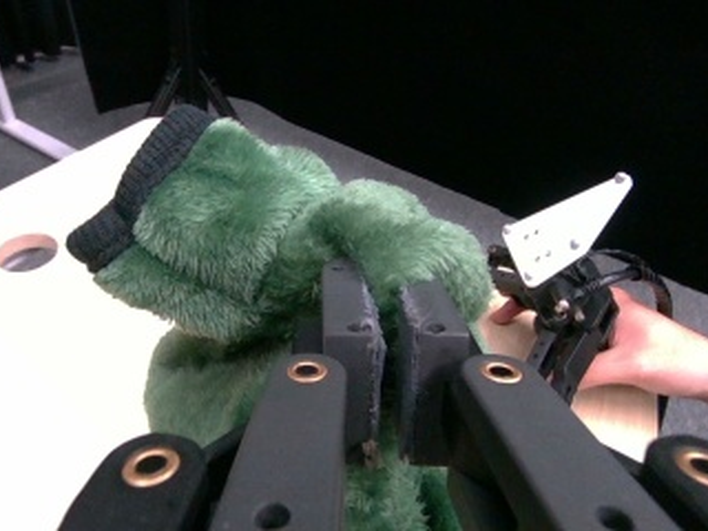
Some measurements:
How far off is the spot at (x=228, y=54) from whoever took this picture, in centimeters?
152.7cm

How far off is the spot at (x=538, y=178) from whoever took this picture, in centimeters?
131.4cm

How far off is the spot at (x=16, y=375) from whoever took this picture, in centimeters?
31.3cm

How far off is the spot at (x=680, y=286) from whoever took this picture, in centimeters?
145.2cm

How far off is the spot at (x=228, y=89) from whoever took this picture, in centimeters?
163.2cm

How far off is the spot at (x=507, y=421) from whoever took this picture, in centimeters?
6.3cm

